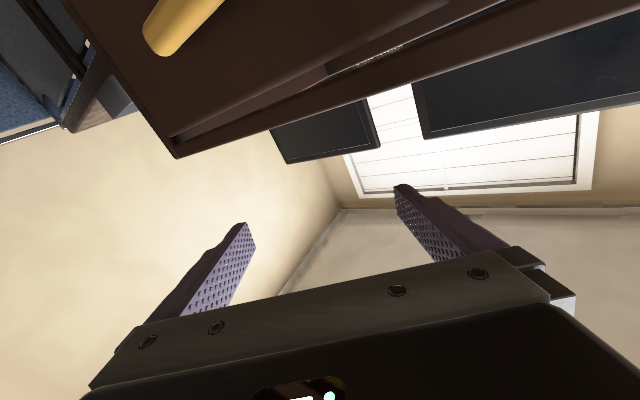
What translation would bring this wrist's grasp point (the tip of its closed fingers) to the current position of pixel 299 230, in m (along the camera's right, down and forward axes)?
(-0.237, 0.337, 2.657)

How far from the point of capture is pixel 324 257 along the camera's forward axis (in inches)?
112.10

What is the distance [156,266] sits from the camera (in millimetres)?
1731

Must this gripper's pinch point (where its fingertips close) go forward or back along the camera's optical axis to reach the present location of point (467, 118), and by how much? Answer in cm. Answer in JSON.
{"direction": "forward", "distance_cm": 51.1}

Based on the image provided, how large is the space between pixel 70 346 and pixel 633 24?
2.490m

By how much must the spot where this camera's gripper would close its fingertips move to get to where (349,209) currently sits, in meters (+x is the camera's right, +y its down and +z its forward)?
(0.400, 0.115, 3.175)

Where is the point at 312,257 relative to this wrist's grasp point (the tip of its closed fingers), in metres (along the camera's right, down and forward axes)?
(-0.090, 0.669, 2.750)

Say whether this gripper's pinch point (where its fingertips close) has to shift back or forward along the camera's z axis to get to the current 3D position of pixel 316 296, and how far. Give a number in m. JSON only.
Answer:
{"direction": "back", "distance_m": 0.115}

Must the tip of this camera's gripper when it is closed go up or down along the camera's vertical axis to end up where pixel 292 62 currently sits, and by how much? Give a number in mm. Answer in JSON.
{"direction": "up", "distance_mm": 76}

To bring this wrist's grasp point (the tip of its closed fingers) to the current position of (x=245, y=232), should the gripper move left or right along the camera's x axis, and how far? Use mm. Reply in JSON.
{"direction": "left", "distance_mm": 55}

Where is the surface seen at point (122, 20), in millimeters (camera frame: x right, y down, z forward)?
(-123, -111, 153)

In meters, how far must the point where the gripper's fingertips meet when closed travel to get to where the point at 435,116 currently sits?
0.699

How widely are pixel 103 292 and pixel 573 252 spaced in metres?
3.173

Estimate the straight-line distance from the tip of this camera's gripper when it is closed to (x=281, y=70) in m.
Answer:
0.103

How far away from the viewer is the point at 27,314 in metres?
1.279

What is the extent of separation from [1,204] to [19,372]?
855 mm

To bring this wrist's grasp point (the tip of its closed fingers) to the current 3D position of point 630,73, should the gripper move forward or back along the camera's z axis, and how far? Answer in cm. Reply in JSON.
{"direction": "forward", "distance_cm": 31.7}

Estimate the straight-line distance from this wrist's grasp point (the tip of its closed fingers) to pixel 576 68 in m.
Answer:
0.720

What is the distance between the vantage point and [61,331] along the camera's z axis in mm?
1370

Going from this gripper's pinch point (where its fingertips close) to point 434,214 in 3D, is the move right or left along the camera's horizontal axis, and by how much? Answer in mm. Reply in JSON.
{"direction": "right", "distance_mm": 54}
